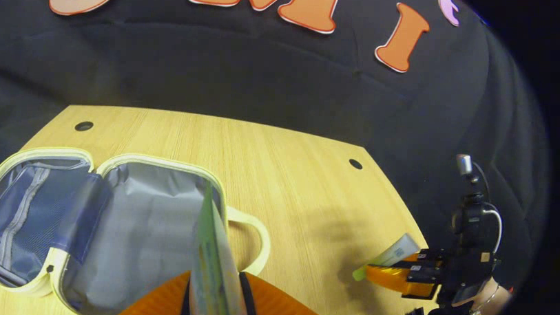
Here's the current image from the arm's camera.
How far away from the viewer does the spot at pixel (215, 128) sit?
Approximately 648mm.
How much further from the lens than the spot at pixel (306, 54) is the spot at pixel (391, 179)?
Approximately 448mm.
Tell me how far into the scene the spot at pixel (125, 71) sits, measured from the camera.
Approximately 478mm.
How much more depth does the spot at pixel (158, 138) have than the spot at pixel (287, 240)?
Approximately 119mm.
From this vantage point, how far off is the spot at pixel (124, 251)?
Approximately 240mm.
